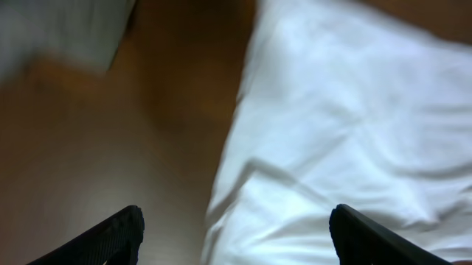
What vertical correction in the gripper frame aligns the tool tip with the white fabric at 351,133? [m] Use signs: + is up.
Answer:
-0.057
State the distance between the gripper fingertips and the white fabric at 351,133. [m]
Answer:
0.244
